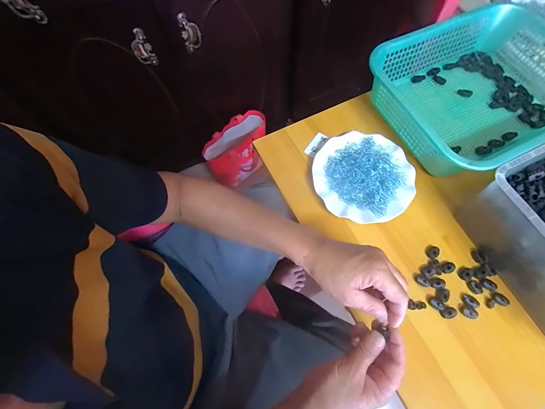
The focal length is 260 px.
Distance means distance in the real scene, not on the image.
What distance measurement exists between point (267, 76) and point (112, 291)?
775 mm

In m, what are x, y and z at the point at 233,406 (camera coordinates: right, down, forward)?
(-0.061, 0.321, 0.415)

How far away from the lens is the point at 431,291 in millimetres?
423

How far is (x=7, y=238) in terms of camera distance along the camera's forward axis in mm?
183

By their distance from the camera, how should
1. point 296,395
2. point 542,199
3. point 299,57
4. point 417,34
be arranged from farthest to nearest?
point 299,57 > point 417,34 > point 542,199 > point 296,395

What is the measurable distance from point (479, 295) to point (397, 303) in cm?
23.7

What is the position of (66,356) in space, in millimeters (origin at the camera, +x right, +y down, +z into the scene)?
(-156, 115, 197)

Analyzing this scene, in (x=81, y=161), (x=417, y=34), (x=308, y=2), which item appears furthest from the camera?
(x=308, y=2)

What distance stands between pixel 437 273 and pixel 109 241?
482mm

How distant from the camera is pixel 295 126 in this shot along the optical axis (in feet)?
1.766

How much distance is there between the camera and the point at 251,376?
44.1cm

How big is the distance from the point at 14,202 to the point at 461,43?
80.9 centimetres

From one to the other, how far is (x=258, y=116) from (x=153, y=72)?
0.353 meters

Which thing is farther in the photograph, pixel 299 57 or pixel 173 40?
pixel 299 57

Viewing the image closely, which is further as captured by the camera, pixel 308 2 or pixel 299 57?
pixel 299 57

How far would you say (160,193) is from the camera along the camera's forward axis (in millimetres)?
346

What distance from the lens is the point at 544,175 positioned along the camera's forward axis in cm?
39.5

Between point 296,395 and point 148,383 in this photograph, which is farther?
point 296,395

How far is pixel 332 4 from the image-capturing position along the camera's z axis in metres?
0.682

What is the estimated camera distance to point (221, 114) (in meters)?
0.903

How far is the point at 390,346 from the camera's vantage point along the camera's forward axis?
32.3cm

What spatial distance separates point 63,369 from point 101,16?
22.99 inches

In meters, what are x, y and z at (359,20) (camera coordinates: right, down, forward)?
(0.245, -0.519, 0.737)
